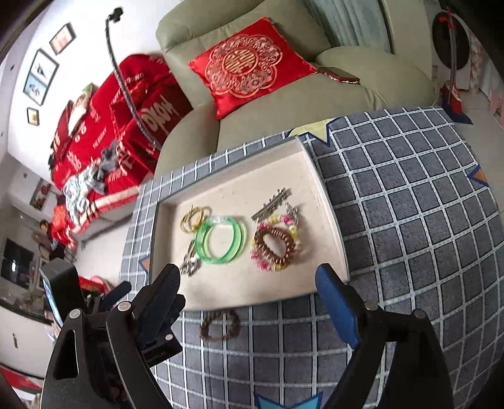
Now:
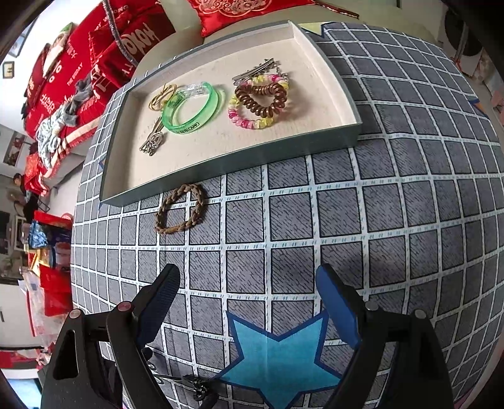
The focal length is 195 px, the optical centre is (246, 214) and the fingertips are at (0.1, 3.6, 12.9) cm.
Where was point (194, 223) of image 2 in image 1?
[230, 337]
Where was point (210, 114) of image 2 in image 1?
[236, 250]
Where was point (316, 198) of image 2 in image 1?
[315, 326]
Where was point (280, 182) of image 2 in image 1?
[290, 314]
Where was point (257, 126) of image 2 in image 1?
[274, 268]
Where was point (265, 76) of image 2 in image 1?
[278, 217]
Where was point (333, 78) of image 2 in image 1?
[333, 220]
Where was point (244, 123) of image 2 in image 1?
[263, 265]
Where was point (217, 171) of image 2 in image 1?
[245, 304]
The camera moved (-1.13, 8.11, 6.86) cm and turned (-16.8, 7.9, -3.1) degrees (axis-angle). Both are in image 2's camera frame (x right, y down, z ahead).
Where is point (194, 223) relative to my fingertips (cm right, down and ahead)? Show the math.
In image 1: (230, 337)
Lens distortion: too large to triangulate
Depth ≈ 17.5 cm
Right of the camera ≈ -4.9 cm
Down from the camera ≈ 0.8 cm
From the fingertips = (right, down, depth) - fingertips = (-4.9, 0.8, 17.5) - (0.1, 3.6, 12.9) = (-5.0, -2.8, 4.6) cm
Would closing now pinch that exact spot? no
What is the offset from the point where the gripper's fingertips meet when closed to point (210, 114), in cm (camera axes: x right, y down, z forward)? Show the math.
In image 1: (236, 250)
Lens distortion: too large to triangulate
Depth ≈ 18.9 cm
Right of the camera ≈ -3.9 cm
Down from the camera ≈ -11.0 cm
From the fingertips = (right, down, depth) - fingertips = (-3.9, -11.0, 18.9) - (0.1, 3.6, 12.9) = (-4.0, -14.6, 6.0) cm
Would closing now pinch that exact spot? no
